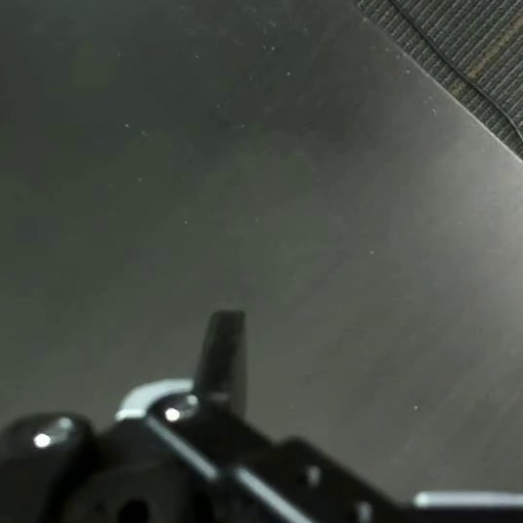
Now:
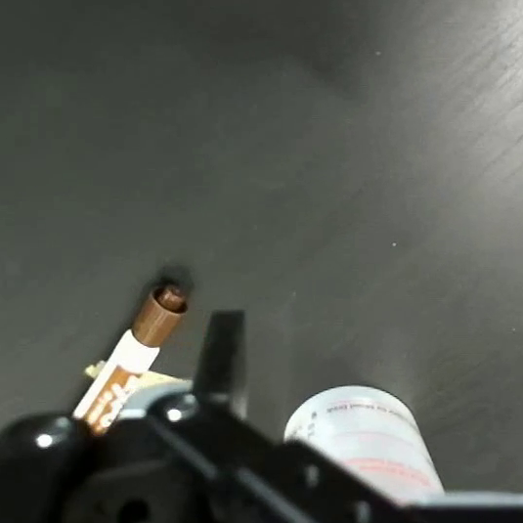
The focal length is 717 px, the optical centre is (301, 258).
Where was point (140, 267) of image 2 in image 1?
hidden
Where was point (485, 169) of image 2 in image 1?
[484, 334]
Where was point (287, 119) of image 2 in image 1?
[305, 315]
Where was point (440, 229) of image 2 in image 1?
[455, 390]
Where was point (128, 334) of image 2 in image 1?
hidden
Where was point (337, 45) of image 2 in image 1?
[337, 252]
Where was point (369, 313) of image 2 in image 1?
[404, 470]
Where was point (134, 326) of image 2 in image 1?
hidden
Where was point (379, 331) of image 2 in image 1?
[417, 486]
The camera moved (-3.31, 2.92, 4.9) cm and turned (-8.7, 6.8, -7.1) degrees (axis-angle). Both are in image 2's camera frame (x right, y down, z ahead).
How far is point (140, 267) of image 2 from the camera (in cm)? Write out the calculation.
Match in image 1: hidden, so can't triangulate
Depth by eye ≈ 31.7 cm
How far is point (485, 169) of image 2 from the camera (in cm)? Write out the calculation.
Match in image 1: (484, 334)
Lens distortion: small
Without the rotation = (484, 334) rotated by (8.7, -6.8, 7.1) degrees = (391, 241)
Disparity in x = 391 - 485 = -94 px
Pixels from centre = 391 - 301 = 90 px
Depth = (focal length * move right - pixels from centre * move ahead) / disparity = (717 * (-3.31) - 90 * 4.9) / (-94) = (-2373.27 - 441) / (-94) = -2814.27 / (-94) = 29.9 cm
